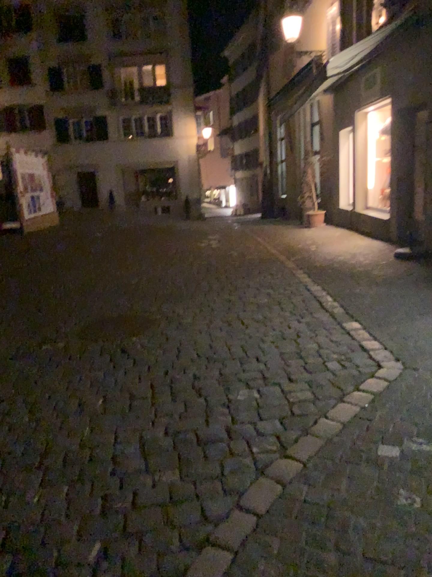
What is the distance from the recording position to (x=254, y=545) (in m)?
1.83

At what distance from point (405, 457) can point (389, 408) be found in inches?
19.5

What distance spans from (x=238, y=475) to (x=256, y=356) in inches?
56.8

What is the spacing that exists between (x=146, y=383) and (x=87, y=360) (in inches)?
27.3

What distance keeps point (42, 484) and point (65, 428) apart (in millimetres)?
511

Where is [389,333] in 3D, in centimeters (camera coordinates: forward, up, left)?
(384, -41, -140)

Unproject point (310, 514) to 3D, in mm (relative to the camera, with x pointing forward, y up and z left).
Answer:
(1952, -949, -392)

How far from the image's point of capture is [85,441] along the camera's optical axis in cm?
263

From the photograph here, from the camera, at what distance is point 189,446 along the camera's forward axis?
8.27 feet

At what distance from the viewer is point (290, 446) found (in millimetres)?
2443

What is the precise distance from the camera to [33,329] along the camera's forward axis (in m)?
4.61

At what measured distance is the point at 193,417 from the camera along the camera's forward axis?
2.81m

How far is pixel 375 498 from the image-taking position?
2000 millimetres

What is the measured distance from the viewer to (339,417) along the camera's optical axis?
8.80 ft

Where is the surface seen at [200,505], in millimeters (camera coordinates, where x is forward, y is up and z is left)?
(2078, -971, 64)

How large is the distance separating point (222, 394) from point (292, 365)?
636 mm

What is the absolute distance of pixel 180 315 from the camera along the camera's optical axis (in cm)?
473

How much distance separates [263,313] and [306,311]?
41 cm
